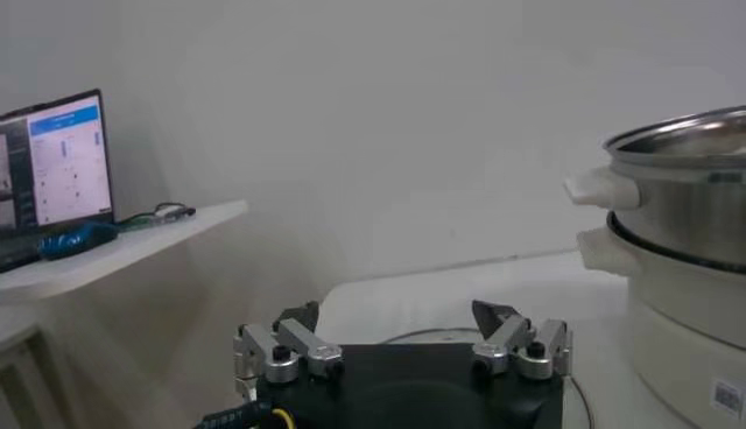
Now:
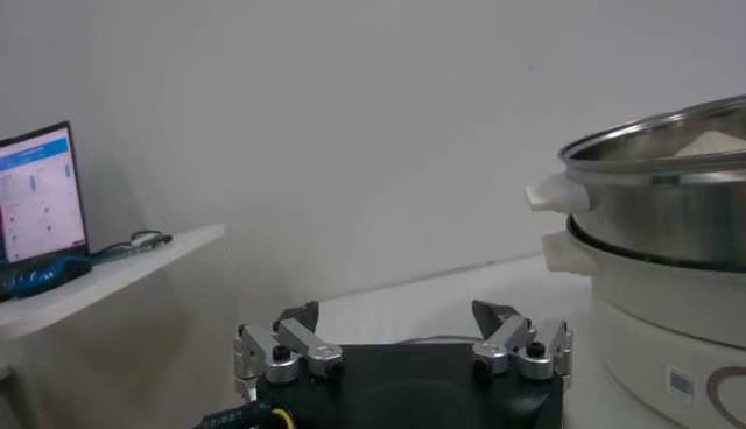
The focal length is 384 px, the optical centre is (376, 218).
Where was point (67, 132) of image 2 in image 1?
[97, 100]
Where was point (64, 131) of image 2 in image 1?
[95, 98]
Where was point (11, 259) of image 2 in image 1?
[41, 222]
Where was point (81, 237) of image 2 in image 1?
[107, 204]
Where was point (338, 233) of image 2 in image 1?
[360, 216]
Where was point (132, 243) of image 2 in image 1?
[156, 213]
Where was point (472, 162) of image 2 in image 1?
[503, 151]
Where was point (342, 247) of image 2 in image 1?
[363, 231]
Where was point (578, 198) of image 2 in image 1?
[626, 193]
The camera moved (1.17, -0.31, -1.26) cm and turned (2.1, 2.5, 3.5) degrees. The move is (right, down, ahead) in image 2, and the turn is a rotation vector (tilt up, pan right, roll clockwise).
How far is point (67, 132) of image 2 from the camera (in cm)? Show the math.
Same point in image 1: (97, 100)
Lens distortion: small
Without the rotation = (97, 100) rotated by (-2.1, -2.5, -3.5) degrees = (67, 130)
Shift in y = 130 - 132 = -2 px, too small to triangulate
Depth: about 70.2 cm
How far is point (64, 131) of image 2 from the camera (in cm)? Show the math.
Same point in image 1: (95, 98)
Lens distortion: small
Without the rotation = (95, 98) rotated by (-2.1, -2.5, -3.5) degrees = (65, 128)
Shift in y = 128 - 131 = -3 px, too small to triangulate
Depth: about 70.2 cm
